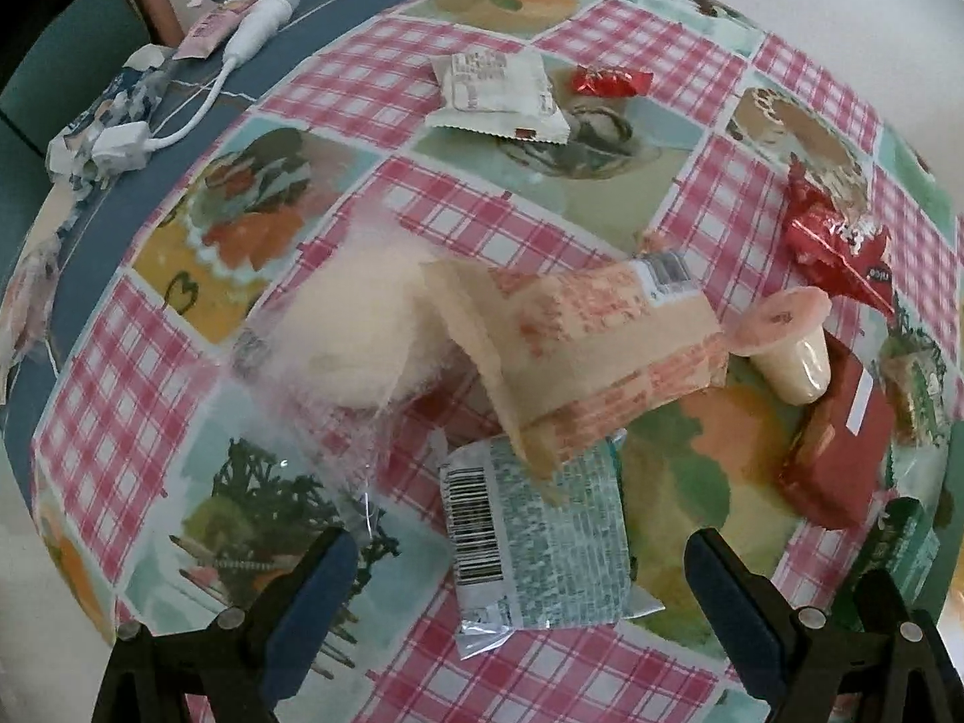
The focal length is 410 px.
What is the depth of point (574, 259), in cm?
15.5
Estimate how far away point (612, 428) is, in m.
0.09
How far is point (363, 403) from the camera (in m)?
0.11
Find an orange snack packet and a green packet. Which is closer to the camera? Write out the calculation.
Orange snack packet: at (573, 354), depth ≈ 8.6 cm
Green packet: at (540, 553), depth ≈ 11.1 cm
Compare the depths: 8.6 < 11.1
Answer: orange snack packet
